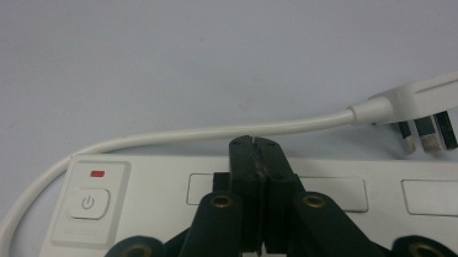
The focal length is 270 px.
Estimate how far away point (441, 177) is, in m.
0.11
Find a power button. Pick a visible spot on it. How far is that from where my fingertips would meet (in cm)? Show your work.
Where the fingertips would meet: at (249, 159), depth ≈ 11.2 cm
Power button: at (90, 199), depth ≈ 11.8 cm
Ahead = object depth − fingertip depth = 11.8 − 11.2 = 0.6 cm
Right of the fingertips ≈ -7.0 cm
Down from the fingertips ≈ 1.8 cm
Distance = √(ahead² + right² + down²) = √(0.6² + (-7.0)² + 1.8²) = 7.3 cm
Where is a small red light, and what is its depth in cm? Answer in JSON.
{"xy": [97, 173], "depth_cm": 12.3}
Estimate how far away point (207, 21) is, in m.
0.20
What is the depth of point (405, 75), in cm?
15.8
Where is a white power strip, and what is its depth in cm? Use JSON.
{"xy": [132, 196], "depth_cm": 11.8}
